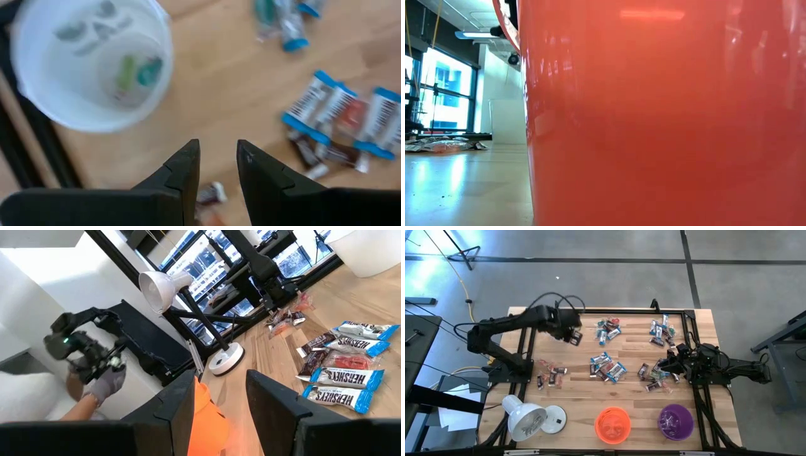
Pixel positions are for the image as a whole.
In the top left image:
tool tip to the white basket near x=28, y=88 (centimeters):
20.6
